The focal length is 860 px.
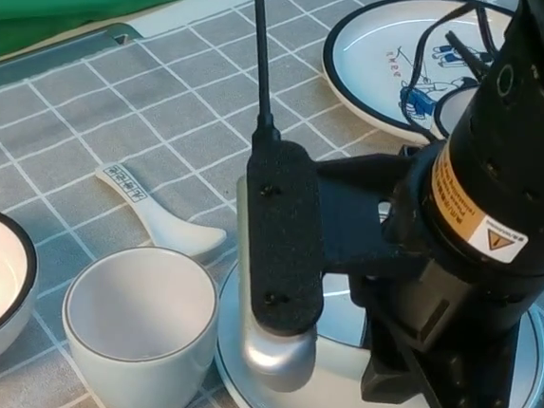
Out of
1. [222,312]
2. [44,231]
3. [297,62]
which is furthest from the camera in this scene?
[297,62]

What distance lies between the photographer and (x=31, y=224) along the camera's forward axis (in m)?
0.546

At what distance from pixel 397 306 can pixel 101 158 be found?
318 mm

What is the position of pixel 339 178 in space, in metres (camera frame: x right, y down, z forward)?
(0.026, -0.010, 0.325)

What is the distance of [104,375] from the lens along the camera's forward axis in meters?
0.389

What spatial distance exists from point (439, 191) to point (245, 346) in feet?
0.281

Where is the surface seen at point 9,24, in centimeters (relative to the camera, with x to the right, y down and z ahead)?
(-20.2, -13.8, 66.8)

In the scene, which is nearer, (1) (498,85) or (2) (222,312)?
(1) (498,85)

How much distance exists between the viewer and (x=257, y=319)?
0.913ft

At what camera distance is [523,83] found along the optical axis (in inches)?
9.61

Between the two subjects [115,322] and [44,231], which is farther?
[44,231]

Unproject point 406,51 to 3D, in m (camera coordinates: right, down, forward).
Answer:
(0.108, -0.122, 0.690)

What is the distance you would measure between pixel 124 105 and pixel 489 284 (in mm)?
402

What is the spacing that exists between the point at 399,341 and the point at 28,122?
377 millimetres

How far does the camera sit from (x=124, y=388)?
0.394 meters

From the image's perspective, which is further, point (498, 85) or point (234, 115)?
point (234, 115)

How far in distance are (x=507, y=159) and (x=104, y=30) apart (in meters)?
0.509

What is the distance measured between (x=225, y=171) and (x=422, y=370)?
0.952 ft

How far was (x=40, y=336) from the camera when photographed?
0.482 m

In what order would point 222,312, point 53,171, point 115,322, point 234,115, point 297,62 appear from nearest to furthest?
point 115,322, point 222,312, point 53,171, point 234,115, point 297,62

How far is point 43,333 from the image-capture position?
0.484m

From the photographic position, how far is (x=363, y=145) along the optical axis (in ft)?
2.010

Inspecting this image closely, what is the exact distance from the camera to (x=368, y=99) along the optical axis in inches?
25.20
